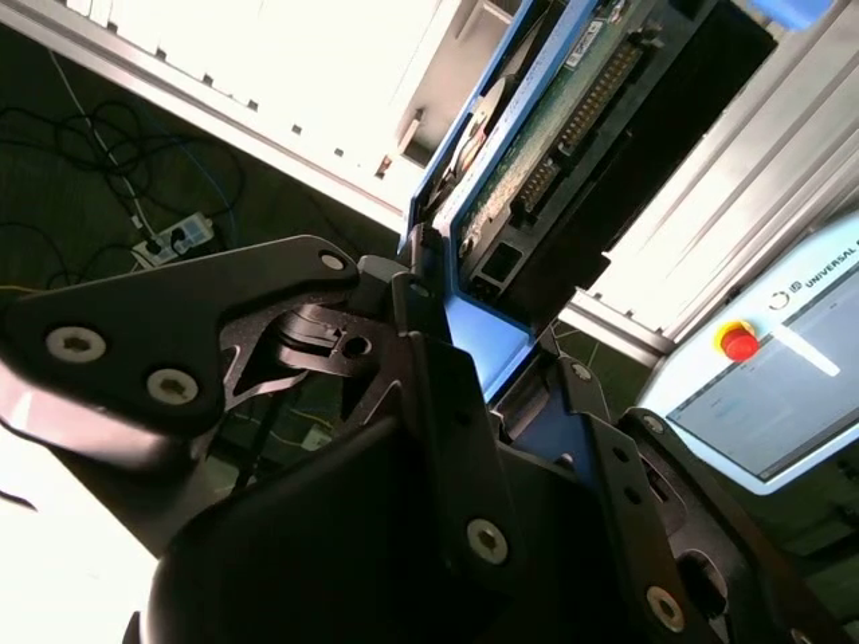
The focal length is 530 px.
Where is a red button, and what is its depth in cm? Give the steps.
Location: (741, 345)
Edges: (723, 352), (754, 337)
Apparent span = √((754 - 723)² + (352 - 337)²) = 34 px
Physical span ≈ 2.9 cm
Depth = focal length × physical span / apparent span = 530 × 2.9 / 34 = 45.2 cm
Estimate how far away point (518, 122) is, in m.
0.143
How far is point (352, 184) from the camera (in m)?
0.476
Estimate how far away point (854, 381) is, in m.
0.523
